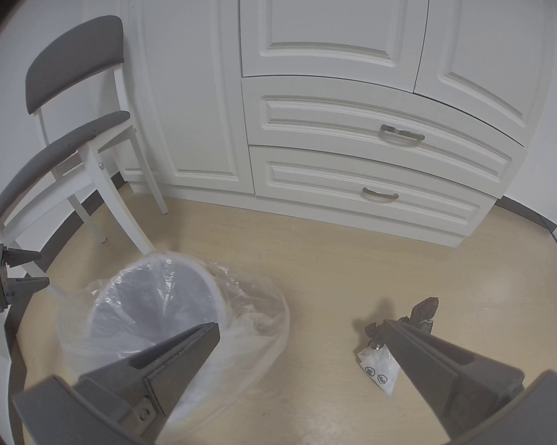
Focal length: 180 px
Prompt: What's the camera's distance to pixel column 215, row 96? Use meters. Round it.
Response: Pixel column 215, row 96 sits about 0.43 m away.

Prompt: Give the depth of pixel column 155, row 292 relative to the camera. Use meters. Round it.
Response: I'd say 0.24 m.

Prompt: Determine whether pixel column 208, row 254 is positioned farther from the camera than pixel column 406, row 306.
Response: yep

